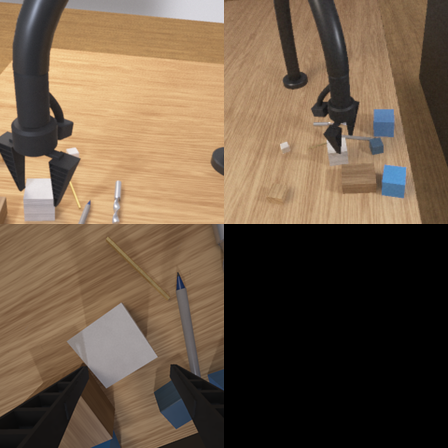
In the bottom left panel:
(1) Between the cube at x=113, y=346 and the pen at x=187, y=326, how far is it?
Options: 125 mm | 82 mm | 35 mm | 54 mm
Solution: 82 mm
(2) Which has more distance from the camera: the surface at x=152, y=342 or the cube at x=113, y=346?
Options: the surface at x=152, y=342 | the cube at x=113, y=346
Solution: the surface at x=152, y=342
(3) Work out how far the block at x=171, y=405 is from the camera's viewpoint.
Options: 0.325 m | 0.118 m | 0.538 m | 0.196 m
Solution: 0.118 m
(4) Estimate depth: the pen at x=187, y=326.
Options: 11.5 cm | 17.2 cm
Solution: 11.5 cm
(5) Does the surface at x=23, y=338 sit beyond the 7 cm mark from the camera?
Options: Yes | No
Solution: Yes
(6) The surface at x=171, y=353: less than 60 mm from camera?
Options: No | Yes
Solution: No
